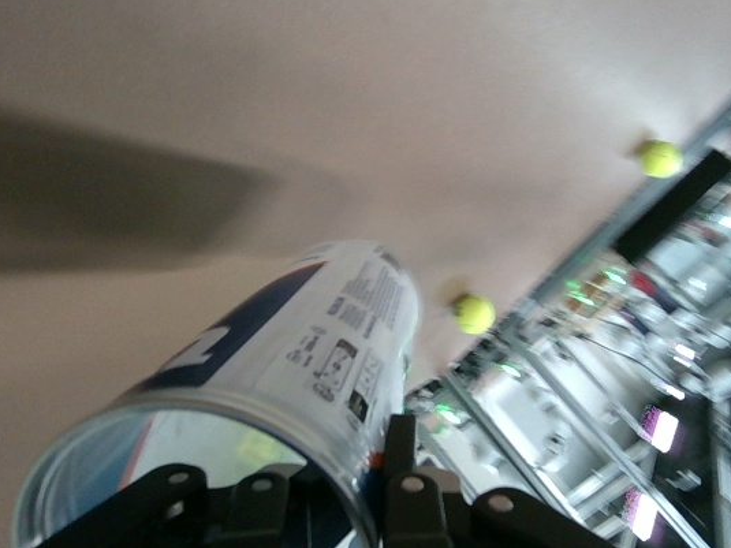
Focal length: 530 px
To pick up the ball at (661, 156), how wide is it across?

It measures about 72 mm.

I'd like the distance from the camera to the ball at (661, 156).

946 mm, roughly.

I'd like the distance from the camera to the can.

I'd estimate 122 mm.

